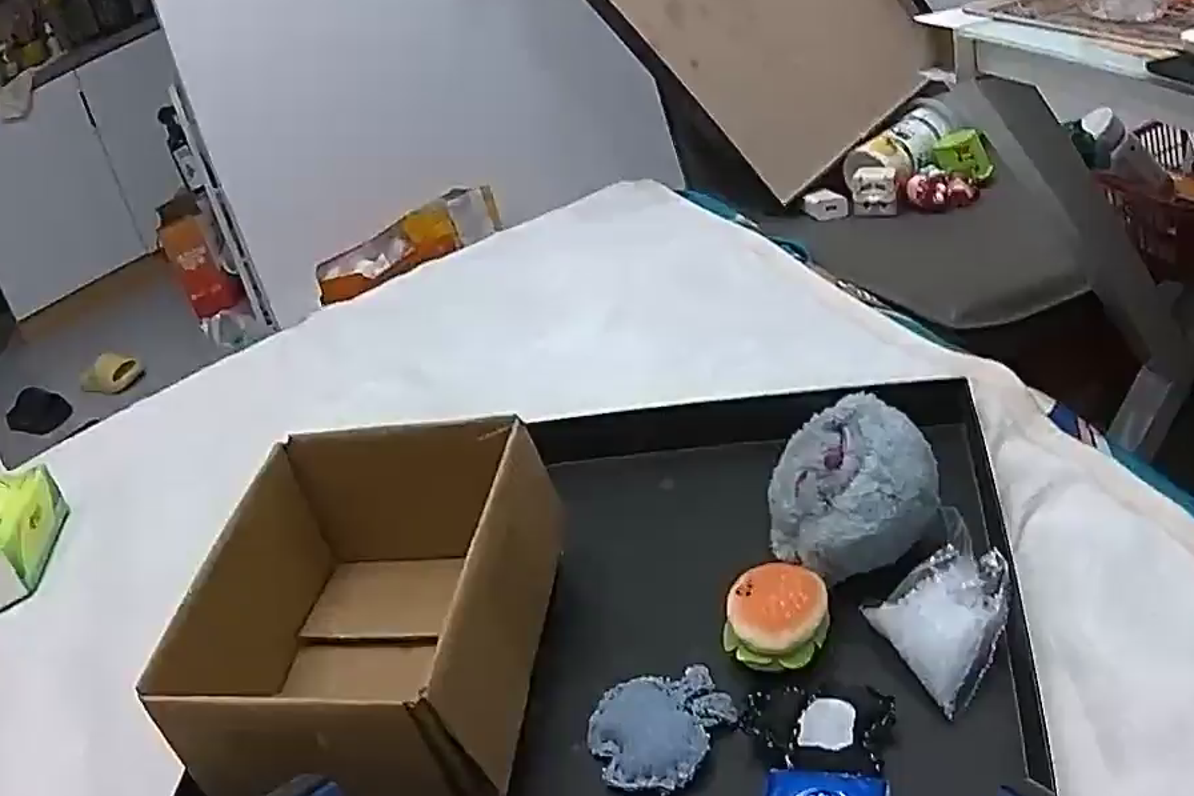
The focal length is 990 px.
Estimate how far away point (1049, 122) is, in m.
0.61
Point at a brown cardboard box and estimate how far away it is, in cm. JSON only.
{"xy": [356, 631], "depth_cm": 55.4}
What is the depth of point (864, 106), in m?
1.02
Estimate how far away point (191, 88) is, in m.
1.52
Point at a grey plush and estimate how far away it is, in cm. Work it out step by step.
Location: (852, 492)
Edge pixels: (778, 556), (921, 432)
Apparent span = sqrt((921 - 778)^2 + (556 - 432)^2) = 189 px
True span: about 9.6 cm
Depth = focal length * true span / apparent span = 990 * 9.6 / 189 = 50.3 cm
